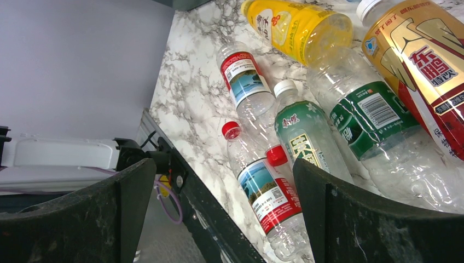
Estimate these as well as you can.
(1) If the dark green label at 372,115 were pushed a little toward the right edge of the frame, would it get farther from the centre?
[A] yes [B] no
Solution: [A] yes
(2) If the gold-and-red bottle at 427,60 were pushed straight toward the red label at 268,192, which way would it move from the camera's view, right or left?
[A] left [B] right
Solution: [A] left
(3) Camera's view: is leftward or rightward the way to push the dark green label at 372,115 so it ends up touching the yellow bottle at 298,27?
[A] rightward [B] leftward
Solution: [B] leftward
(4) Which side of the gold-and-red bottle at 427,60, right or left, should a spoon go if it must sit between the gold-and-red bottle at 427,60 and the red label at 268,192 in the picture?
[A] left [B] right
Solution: [A] left
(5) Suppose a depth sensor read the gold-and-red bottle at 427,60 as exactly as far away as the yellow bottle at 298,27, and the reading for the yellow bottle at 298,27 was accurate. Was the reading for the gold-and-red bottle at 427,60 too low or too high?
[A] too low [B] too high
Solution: [B] too high
